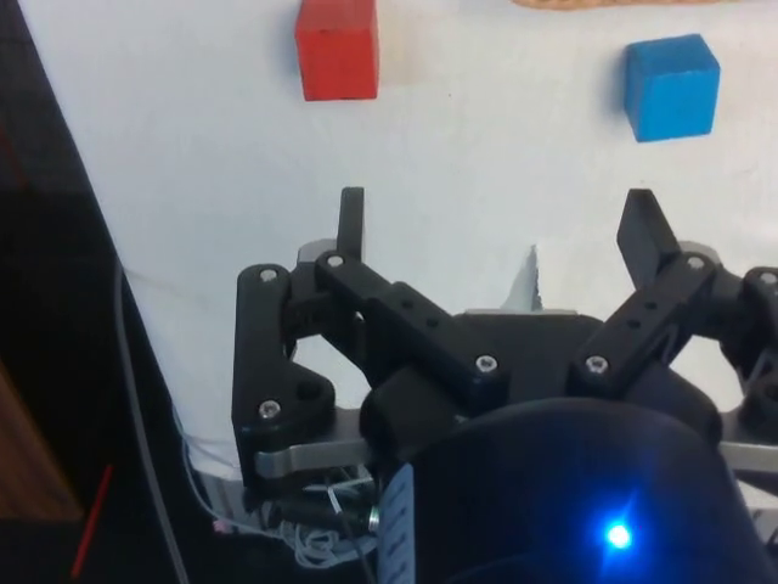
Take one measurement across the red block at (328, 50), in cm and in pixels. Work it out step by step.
Physical span ≈ 5.2 cm
Edge pixels: (297, 50), (378, 50)
Span in the image = 378 − 297 = 81 px
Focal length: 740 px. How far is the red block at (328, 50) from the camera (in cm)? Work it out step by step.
Depth = focal length × physical span / span in the image = 740 × 5.2 / 81 = 47.5 cm
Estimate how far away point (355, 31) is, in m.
0.462
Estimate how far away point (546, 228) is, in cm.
63.1
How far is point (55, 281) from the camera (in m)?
1.495
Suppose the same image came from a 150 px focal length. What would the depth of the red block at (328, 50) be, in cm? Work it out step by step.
Depth = focal length × physical span / span in the image = 150 × 5.2 / 81 = 9.6 cm
